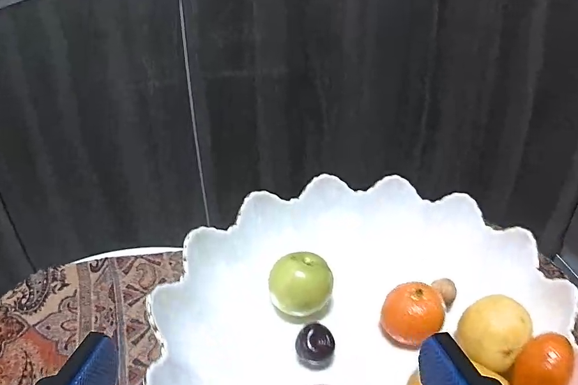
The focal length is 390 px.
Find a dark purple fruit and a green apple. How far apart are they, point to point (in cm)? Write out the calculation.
Dark purple fruit: at (313, 345), depth ≈ 25.1 cm
Green apple: at (299, 278), depth ≈ 26.9 cm
Difference in the image plane ≈ 4.3 cm
Depth difference = 26.9 − 25.1 = 1.8 cm
Total distance = √(difference in the image plane² + depth difference²) = √(4.3² + 1.8²) = 4.7 cm
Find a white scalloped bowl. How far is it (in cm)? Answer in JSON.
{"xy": [225, 371], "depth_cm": 24.3}
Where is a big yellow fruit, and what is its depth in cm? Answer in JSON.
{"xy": [494, 327], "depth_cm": 21.0}
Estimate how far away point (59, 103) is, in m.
0.56
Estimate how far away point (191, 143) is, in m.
0.66
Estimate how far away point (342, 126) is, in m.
0.69
